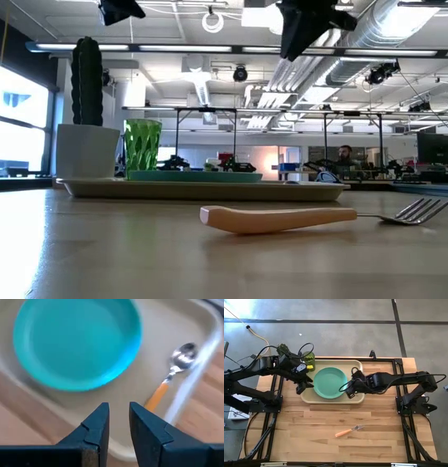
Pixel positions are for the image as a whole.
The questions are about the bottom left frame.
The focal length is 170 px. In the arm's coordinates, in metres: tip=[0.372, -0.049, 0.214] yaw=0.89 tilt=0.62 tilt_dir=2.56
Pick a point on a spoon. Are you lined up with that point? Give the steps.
Spoon: pixel (172, 371)
Where the gripper would land if lowered vertically: (117, 420)
Gap right in the picture ≈ 0.111 m
Gap up in the picture ≈ 0.093 m
Picture right, in the arm's axes = (cos(yaw), sin(yaw)) = (cos(0.89), sin(0.89)) = (0.629, 0.777)
Picture up, in the arm's axes = (-sin(yaw), cos(yaw)) = (-0.777, 0.629)
Move = gap right × picture right + gap up × picture up = 0.111 × (0.629, 0.777) + 0.093 × (-0.777, 0.629) = (-0.002, 0.145) m
New position = tip + move = (0.372, -0.049) + (-0.002, 0.145) = (0.370, 0.096) m
Distance to move = √((-0.002)² + 0.145²) = 0.145 m
Lined up (within 0.02 m)? 0.145 ≥ 0.02, so no
